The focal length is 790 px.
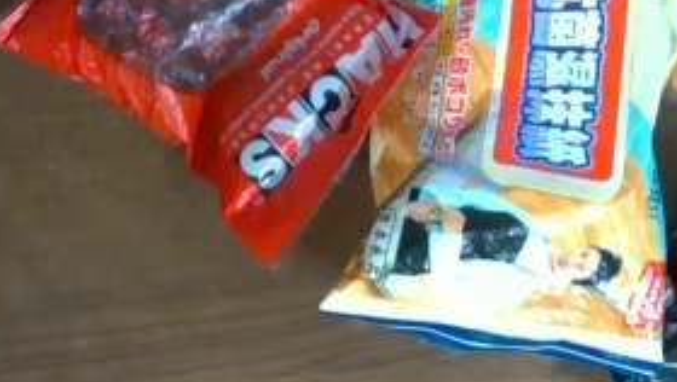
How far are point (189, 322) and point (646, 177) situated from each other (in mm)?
193

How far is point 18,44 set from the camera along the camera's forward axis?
314 millimetres

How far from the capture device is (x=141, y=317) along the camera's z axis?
13.26 inches

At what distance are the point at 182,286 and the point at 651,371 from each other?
196 millimetres

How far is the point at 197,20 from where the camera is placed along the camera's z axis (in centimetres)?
30.4

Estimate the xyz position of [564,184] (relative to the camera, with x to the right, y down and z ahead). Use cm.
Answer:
(8.1, -0.2, 28.0)

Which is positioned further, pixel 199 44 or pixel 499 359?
pixel 499 359

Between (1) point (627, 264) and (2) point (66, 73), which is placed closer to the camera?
(1) point (627, 264)

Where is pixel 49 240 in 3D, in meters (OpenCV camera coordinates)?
(-0.124, 0.022, 0.340)

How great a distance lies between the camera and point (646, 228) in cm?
28.5

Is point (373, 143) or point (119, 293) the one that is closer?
point (373, 143)

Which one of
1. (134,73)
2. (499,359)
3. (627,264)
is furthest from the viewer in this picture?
(499,359)

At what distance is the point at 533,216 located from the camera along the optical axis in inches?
10.97

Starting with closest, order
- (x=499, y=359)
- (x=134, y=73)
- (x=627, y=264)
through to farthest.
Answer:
(x=627, y=264) → (x=134, y=73) → (x=499, y=359)

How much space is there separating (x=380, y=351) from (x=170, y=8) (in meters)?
0.163

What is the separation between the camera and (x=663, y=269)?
11.45 inches

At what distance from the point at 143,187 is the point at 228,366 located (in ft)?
0.277

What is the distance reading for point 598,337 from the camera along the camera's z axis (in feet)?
0.979

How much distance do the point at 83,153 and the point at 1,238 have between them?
0.168ft

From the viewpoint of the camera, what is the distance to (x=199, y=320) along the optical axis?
335mm

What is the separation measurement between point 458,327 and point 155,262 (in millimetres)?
132

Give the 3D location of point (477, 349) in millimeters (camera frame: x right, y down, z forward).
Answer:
(59, 67, 328)

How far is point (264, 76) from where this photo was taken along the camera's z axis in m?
0.308
